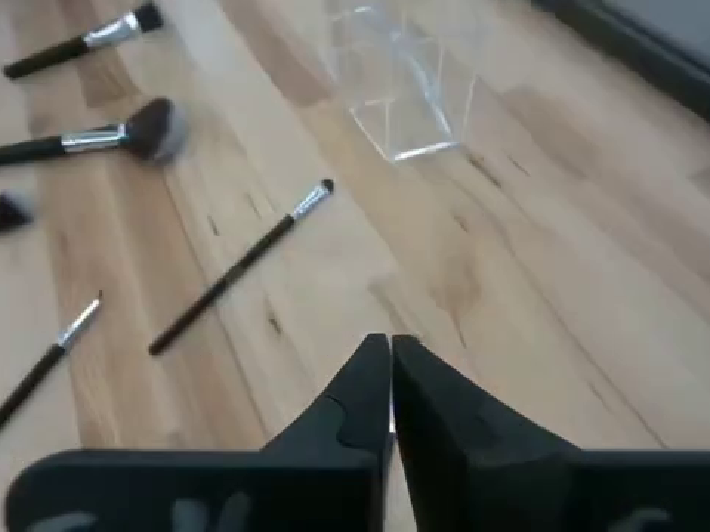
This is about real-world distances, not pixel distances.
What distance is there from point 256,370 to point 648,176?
248 mm

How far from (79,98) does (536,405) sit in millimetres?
373

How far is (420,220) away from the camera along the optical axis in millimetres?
276

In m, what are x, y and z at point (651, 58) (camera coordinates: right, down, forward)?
(0.200, -0.140, 0.329)

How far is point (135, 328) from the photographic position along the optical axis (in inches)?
9.64

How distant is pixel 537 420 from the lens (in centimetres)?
21.1

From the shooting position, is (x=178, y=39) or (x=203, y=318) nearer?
(x=203, y=318)

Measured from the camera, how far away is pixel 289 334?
0.239m

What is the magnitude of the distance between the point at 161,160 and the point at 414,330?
20.1cm

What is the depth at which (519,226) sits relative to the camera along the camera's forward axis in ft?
0.885

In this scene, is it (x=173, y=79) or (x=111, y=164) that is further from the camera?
(x=173, y=79)

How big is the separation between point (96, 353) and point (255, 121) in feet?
0.597

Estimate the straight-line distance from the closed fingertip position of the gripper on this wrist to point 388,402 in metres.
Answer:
0.036

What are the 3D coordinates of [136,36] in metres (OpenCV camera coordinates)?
(-0.184, -0.194, 0.401)

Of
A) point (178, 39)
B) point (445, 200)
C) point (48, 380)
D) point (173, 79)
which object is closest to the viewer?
point (48, 380)

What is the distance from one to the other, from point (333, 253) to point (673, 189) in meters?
0.198

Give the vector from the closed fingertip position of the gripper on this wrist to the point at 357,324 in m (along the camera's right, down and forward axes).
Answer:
(-0.007, 0.010, 0.131)

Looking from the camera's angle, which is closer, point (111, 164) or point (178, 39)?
point (111, 164)

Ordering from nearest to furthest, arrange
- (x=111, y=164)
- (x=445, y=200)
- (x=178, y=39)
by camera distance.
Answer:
(x=445, y=200), (x=111, y=164), (x=178, y=39)

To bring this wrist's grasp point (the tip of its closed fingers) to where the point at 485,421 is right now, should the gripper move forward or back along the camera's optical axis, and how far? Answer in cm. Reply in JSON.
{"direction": "back", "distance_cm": 4.4}

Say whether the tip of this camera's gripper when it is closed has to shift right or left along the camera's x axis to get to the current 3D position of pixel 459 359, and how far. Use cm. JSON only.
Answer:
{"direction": "right", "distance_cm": 4.2}

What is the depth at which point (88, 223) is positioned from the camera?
286 millimetres

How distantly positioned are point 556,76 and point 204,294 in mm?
282

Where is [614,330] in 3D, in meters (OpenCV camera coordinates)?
(0.124, 0.031, 0.233)

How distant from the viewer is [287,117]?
1.087 feet

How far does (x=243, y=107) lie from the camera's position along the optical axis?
13.38 inches

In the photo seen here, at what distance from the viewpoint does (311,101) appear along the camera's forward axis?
0.340 m
